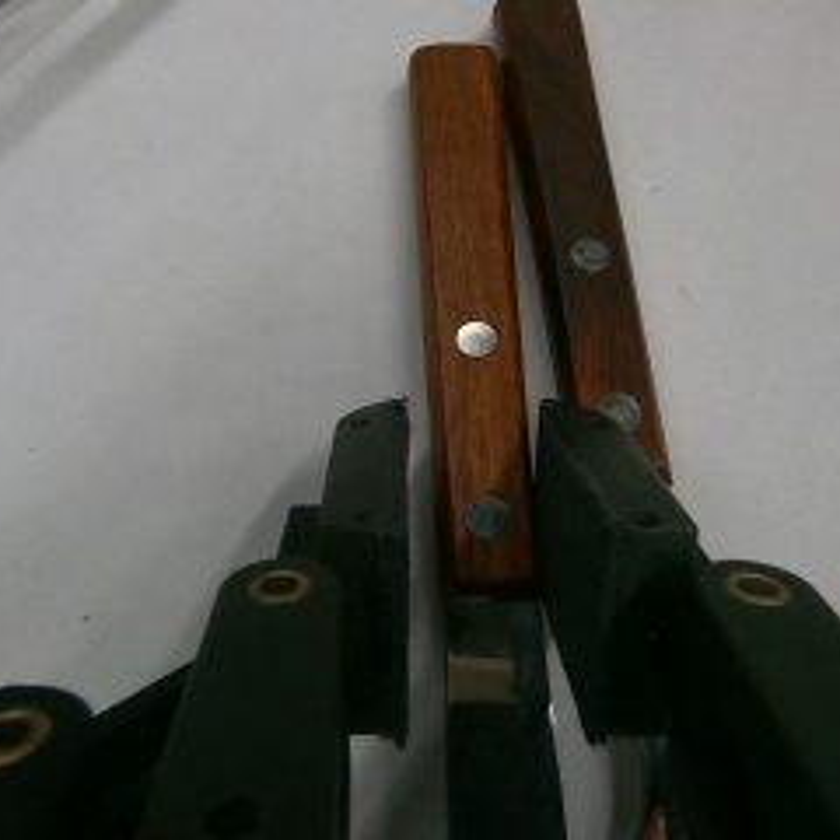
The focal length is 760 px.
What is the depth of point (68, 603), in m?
0.109
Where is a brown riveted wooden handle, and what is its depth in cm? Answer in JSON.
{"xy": [474, 383], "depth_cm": 9.6}
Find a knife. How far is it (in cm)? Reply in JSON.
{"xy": [505, 806], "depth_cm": 7.7}
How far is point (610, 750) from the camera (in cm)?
8.6
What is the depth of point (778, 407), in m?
0.118
